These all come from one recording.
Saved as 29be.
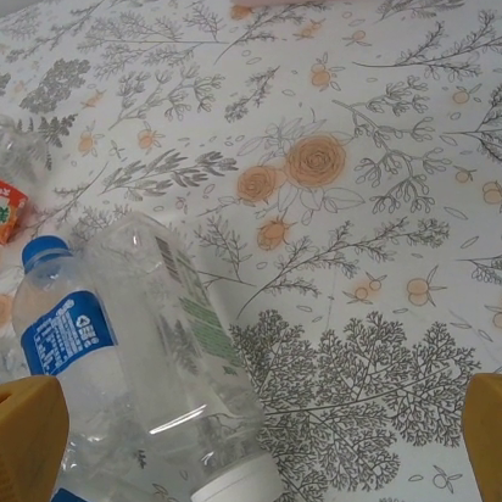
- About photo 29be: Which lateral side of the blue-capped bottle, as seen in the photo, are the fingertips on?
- Right.
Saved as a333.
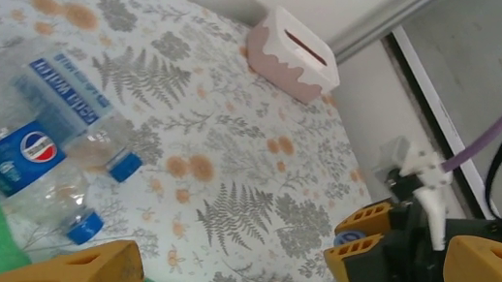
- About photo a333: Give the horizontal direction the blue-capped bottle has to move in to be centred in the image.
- Right.
